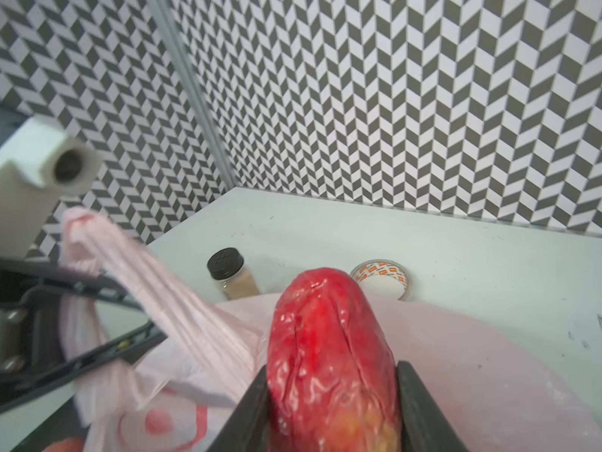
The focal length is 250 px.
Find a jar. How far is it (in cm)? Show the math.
Location: (231, 274)
Endpoints: (217, 283), (247, 268)
Apparent size = √((247 − 217)² + (283 − 268)²) = 34 px
True size ≈ 4.1 cm
Depth = focal length × true size ÷ apparent size = 250 × 4.1 ÷ 34 = 30.1 cm
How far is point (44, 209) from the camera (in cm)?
14.4
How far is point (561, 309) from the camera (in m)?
0.296
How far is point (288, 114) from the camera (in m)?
0.543
